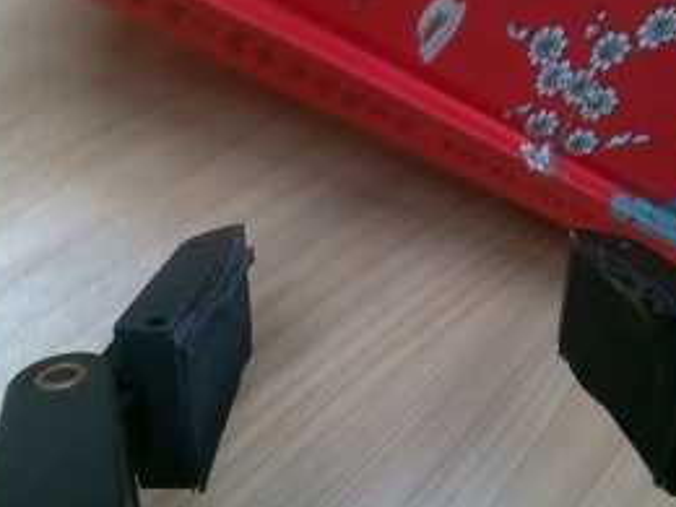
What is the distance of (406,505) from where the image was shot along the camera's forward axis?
0.429 feet

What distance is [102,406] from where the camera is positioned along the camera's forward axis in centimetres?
6.1

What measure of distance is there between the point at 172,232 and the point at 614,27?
0.101m

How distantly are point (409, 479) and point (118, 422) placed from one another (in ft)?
0.302

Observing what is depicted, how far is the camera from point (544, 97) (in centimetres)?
11.4

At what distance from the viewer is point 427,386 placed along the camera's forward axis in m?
0.145

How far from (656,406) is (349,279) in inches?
3.34

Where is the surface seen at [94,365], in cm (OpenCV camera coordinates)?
(-2.9, 1.3, 6.8)

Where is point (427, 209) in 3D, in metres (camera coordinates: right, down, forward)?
(0.027, -0.013, 0.166)

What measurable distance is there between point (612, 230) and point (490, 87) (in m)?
0.044

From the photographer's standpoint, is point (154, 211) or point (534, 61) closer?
point (534, 61)

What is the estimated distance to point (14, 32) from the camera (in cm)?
13.4

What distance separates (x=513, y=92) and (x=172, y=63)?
0.287 ft

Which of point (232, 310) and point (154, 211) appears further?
point (154, 211)

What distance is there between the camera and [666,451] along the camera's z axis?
0.232ft

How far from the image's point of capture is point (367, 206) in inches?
6.21

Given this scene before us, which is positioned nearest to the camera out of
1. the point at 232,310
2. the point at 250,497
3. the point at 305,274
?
the point at 232,310

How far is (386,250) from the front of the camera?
0.508 feet

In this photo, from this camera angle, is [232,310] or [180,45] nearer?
[232,310]

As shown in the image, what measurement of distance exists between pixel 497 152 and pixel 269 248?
0.193 feet

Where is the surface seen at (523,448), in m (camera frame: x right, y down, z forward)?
(0.050, 0.053, 0.150)

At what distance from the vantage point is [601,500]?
0.154 m

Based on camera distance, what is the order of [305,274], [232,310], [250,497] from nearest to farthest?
[232,310]
[250,497]
[305,274]
